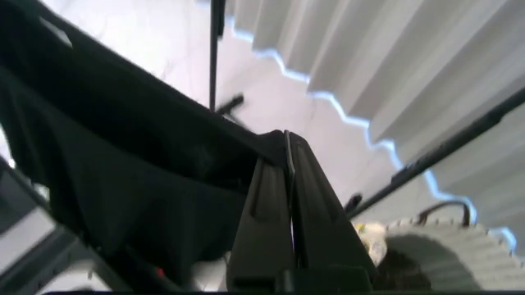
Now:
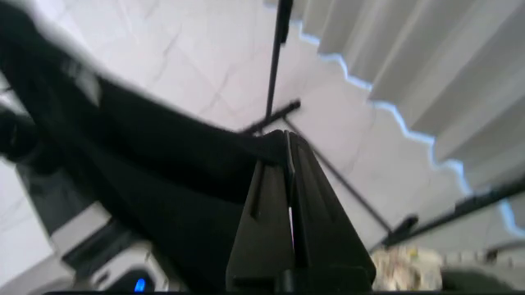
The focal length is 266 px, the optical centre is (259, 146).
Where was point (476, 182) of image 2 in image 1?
[406, 156]
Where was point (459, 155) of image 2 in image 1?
[390, 134]
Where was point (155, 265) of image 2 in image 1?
[103, 285]
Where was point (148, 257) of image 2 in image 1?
[92, 275]
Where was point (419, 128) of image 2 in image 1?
[355, 113]
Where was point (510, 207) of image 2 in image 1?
[433, 175]
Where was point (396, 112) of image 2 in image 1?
[334, 101]
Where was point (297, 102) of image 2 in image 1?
[240, 97]
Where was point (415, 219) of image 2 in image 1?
[359, 197]
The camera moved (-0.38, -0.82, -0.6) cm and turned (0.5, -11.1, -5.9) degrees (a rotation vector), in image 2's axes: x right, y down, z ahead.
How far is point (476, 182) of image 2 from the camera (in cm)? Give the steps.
In image 1: (406, 156)
Lens distortion: small
Without the rotation = (406, 156) rotated by (-0.5, 11.1, 5.9) degrees = (480, 180)
Disparity in x = 480 − 476 = 4 px, too small to triangulate
Estimated depth ≈ 108.9 cm
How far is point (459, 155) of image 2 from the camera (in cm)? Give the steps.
In image 1: (390, 134)
Lens distortion: small
Without the rotation = (390, 134) rotated by (-0.5, 11.1, 5.9) degrees = (462, 153)
Disparity in x = 462 − 459 = 3 px, too small to triangulate
Estimated depth ≈ 110.3 cm
